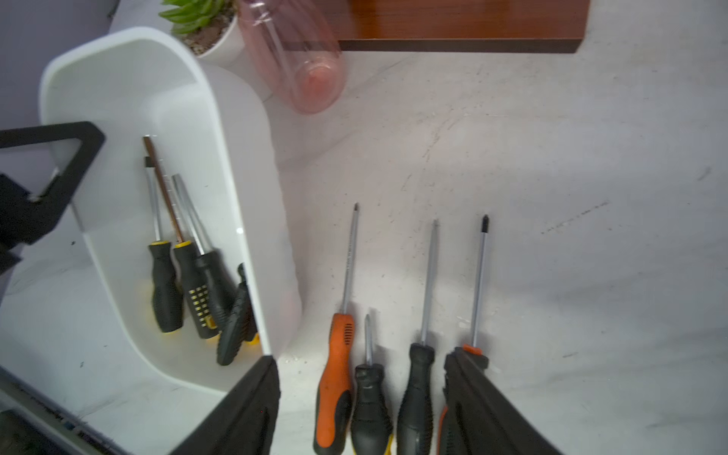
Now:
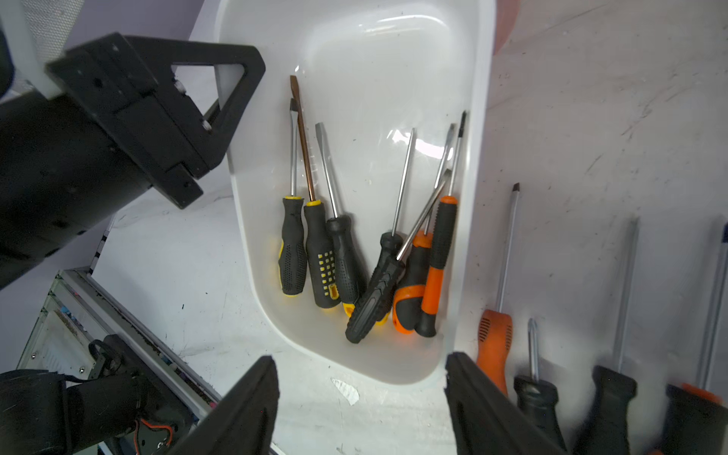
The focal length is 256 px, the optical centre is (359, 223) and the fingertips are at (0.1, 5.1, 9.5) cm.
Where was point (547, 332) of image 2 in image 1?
[382, 323]
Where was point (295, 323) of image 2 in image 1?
[175, 359]
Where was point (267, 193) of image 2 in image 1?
[134, 243]
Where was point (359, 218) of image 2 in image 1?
[225, 251]
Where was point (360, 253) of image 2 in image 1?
[232, 283]
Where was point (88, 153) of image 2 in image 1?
out of view
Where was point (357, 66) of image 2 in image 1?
[196, 125]
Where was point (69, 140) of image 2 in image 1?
out of view
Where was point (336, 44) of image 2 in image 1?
[177, 109]
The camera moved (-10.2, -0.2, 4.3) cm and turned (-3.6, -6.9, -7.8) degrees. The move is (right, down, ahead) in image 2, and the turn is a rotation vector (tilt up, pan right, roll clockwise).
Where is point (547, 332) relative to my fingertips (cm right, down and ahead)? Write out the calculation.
Match in image 1: (382, 323)
Lens distortion: small
Without the rotation = (382, 323) rotated by (3.6, 6.9, 7.8) degrees = (400, 310)
Parallax in x = 400 - 547 = -147 px
Pixels from centre = 400 - 359 = 41 px
Depth = (focal length · move right - pixels from centre · move ahead) / parallax = (256 · (-10.2) - 41 · 4.3) / (-147) = (-2611.2 - 176.3) / (-147) = -2787.5 / (-147) = 19.0 cm
Right of the camera ≈ 14.0 cm
Down from the camera ≈ 7.6 cm
Offset = (right, down, depth) - fingertips = (14.0, 7.6, 19.0) - (0.1, 5.1, 9.5) = (13.9, 2.5, 9.5) cm
Between the fingers? no
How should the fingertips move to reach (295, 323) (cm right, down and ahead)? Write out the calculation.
Match in image 1: (175, 359)
Lens distortion: small
Without the rotation = (175, 359) rotated by (3.6, 6.9, 7.8) degrees = (209, 308)
Parallax in x = 209 - 295 = -86 px
Pixels from centre = 209 - 359 = -150 px
Depth = (focal length · move right - pixels from centre · move ahead) / parallax = (256 · (-10.2) - (-150) · 4.3) / (-86) = (-2611.2 - (-645)) / (-86) = -1966.2 / (-86) = 22.9 cm
Right of the camera ≈ -5.7 cm
Down from the camera ≈ 8.4 cm
Offset = (right, down, depth) - fingertips = (-5.7, 8.4, 22.9) - (0.1, 5.1, 9.5) = (-5.8, 3.3, 13.4) cm
Between the fingers? no
